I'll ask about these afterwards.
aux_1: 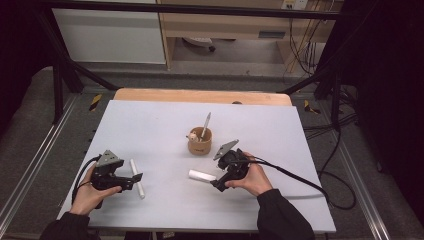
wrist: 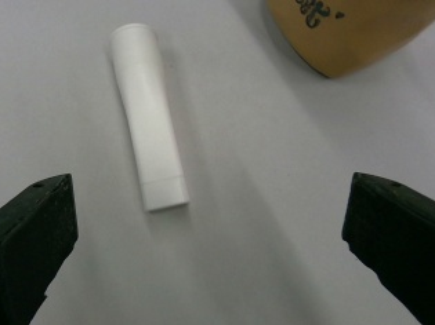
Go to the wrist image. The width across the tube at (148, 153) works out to 0.020 m.
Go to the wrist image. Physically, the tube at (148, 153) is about 0.095 m in length.
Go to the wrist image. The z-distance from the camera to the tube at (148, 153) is 0.143 m.
